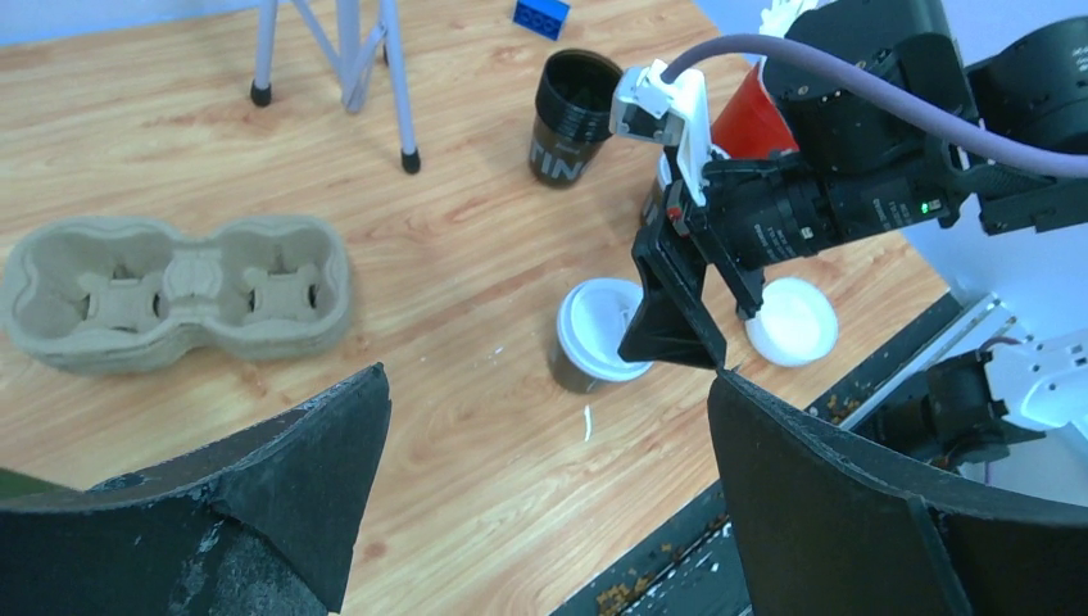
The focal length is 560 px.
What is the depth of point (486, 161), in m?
0.619
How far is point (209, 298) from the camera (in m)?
0.398
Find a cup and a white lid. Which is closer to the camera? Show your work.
Cup: pixel (579, 77), depth ≈ 57.0 cm
White lid: pixel (598, 307), depth ≈ 45.3 cm
Comparison: 45.3 < 57.0
Closer: white lid
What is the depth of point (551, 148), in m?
0.565
